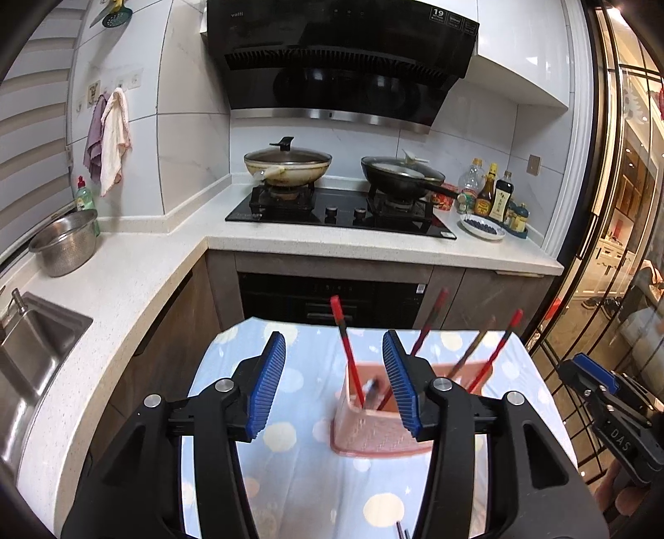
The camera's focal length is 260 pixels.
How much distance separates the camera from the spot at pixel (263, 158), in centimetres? 78.4 centimetres
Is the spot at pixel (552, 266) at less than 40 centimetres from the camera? Nope
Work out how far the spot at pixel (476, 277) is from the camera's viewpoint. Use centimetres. 75.9 centimetres
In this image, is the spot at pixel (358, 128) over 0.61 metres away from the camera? Yep
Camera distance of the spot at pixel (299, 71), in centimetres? 75.6 centimetres
